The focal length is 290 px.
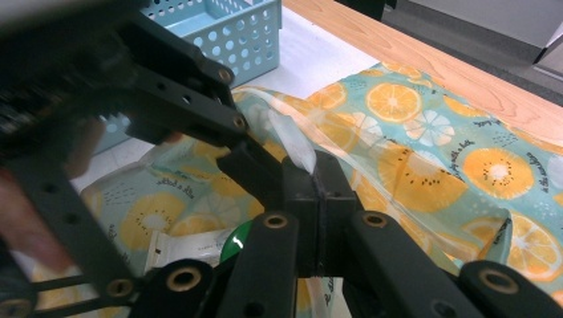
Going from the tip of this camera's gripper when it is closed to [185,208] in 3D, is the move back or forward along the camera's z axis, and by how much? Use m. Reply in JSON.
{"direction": "forward", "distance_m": 0.098}

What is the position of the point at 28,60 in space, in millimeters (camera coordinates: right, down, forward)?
(-70, -27, 80)

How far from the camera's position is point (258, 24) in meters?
0.281

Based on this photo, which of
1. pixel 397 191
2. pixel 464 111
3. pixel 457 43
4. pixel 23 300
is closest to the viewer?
pixel 23 300

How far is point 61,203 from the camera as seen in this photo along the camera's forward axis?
79 mm

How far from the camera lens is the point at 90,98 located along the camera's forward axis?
9.5 cm

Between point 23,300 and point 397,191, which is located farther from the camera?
point 397,191

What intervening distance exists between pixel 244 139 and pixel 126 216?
13.9 centimetres

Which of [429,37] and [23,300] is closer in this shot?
[23,300]

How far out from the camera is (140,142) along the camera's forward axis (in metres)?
0.285

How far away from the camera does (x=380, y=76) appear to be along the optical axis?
0.303m

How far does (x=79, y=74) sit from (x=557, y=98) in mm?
1588

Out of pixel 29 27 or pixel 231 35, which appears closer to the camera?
pixel 29 27

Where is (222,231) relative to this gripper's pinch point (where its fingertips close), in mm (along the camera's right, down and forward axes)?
(-50, 44, 88)

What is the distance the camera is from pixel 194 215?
8.22 inches

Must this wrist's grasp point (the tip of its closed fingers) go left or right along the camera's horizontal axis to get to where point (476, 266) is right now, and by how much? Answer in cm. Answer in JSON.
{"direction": "right", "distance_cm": 3.2}

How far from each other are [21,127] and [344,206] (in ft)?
0.296

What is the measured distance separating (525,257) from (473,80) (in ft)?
0.731

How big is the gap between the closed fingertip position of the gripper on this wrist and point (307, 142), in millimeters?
14

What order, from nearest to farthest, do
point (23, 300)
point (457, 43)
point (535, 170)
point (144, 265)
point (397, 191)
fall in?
point (23, 300)
point (397, 191)
point (144, 265)
point (535, 170)
point (457, 43)

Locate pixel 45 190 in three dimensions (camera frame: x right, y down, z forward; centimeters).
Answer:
(-6.5, 0.9, 7.9)

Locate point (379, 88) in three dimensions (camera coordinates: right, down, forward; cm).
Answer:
(10.0, -7.2, 29.3)

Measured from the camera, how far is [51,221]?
0.248 ft

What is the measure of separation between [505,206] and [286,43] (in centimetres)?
29.3

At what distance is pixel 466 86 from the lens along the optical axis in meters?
0.328

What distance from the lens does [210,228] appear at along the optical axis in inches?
8.11

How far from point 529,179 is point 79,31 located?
0.935 feet
